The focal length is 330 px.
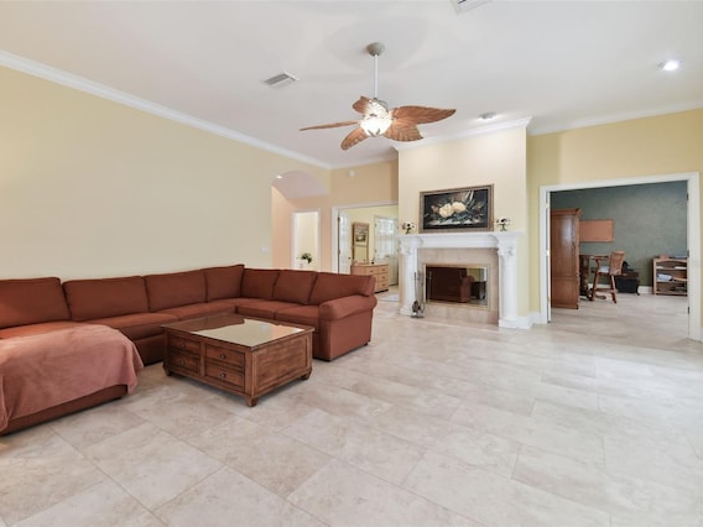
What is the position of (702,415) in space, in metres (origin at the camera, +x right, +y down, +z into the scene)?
(2.49, 1.08, 2.47)

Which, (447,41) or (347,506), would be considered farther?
(447,41)

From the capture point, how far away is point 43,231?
10.9 ft

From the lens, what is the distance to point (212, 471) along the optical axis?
5.74ft

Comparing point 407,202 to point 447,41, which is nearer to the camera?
point 447,41

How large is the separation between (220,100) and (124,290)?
254 cm

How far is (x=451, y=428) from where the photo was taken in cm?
223

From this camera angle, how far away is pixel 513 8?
259 cm

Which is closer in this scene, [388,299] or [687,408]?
[687,408]

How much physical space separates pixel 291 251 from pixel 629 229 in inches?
361

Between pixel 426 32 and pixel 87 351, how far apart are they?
3683 mm

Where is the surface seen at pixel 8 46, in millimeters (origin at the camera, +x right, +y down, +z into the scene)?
(-3145, -1984, 2906)

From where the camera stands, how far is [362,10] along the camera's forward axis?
2556 mm

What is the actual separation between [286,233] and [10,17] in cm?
584

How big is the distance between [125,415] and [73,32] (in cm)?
319

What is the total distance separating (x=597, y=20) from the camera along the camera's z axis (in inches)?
109

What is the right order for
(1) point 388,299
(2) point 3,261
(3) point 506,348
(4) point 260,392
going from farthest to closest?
(1) point 388,299
(3) point 506,348
(2) point 3,261
(4) point 260,392

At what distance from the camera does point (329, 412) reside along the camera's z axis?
7.96ft

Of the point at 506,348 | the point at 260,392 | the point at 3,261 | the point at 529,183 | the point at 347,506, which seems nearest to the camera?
the point at 347,506

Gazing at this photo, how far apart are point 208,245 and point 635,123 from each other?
20.5ft

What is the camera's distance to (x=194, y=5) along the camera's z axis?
247cm

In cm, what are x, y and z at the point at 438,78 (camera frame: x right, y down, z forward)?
(93, -200, 362)

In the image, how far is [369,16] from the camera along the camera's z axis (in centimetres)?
263
